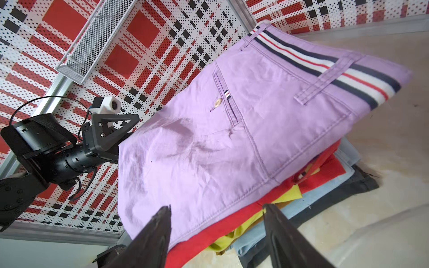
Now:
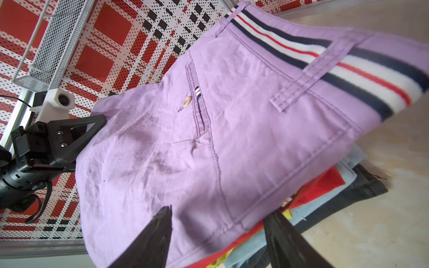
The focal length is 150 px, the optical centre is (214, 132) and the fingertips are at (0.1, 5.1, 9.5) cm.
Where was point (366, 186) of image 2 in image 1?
[362, 182]
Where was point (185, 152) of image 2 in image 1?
[223, 137]
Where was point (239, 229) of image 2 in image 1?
[273, 182]
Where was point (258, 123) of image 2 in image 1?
[285, 113]
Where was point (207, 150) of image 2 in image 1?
[243, 133]
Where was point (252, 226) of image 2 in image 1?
[282, 181]
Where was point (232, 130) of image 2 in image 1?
[264, 119]
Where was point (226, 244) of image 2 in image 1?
[262, 194]
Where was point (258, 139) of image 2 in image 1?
[287, 122]
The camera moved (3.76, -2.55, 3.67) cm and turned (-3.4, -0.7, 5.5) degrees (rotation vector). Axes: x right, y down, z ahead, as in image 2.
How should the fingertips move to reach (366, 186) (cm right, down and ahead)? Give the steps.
In image 1: (362, 182)
Lens distortion: small
Corrected for the turn = (362, 182) rotated by (3.4, 0.7, -5.5) degrees = (367, 159)
Shift in y = 159 − 186 = -27 px
Pixels from centre = 159 − 132 = 27 px
Depth = (focal length × move down − pixels from centre × move ahead) / shift = (150 × (-2.55) − 27 × 3.67) / (-27) = (-382.5 − 99.09) / (-27) = -481.59 / (-27) = 17.8 cm
Right of the camera ≈ 18.1 cm
Down from the camera ≈ 6.0 cm
Offset = (right, down, depth) − fingertips = (18.1, 6.0, 17.8) − (0.1, 5.1, 9.5) = (18.0, 0.9, 8.3) cm
Between the fingers? no
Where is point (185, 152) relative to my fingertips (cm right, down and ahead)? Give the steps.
In image 1: (223, 137)
Lens distortion: small
Corrected for the turn = (223, 137) rotated by (3.4, 0.7, -5.5) degrees = (225, 127)
Shift in x = 225 − 185 = 40 px
Pixels from centre = 225 − 214 = 11 px
Depth = (focal length × move right − pixels from centre × move ahead) / shift = (150 × 3.76 − 11 × 3.67) / 40 = (564 − 40.37) / 40 = 523.63 / 40 = 13.1 cm
Right of the camera ≈ -2.6 cm
Down from the camera ≈ 1.6 cm
Offset = (right, down, depth) − fingertips = (-2.6, 1.6, 13.1) − (0.1, 5.1, 9.5) = (-2.7, -3.5, 3.6) cm
Between the fingers? no
